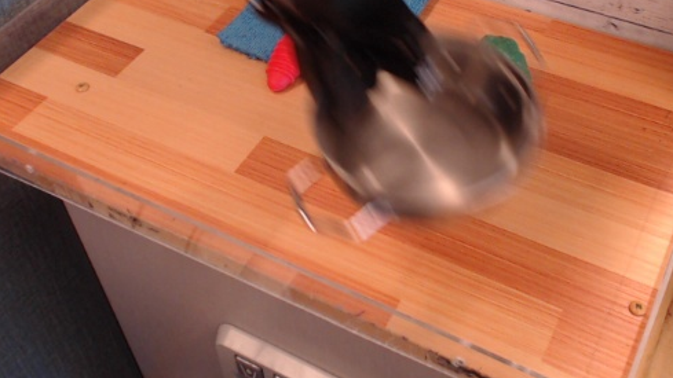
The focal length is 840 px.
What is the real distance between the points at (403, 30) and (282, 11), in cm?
7.4
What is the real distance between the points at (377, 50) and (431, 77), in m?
0.027
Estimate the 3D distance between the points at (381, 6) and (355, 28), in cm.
1.7
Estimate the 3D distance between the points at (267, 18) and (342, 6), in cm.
6.4
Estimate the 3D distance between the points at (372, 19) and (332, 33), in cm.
3.1
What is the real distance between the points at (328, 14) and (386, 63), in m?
0.032
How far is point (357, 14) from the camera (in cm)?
35.0
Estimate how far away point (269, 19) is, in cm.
39.7
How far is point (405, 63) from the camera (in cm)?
35.2
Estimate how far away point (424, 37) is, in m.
0.335
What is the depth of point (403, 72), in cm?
35.1
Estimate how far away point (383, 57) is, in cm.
35.7
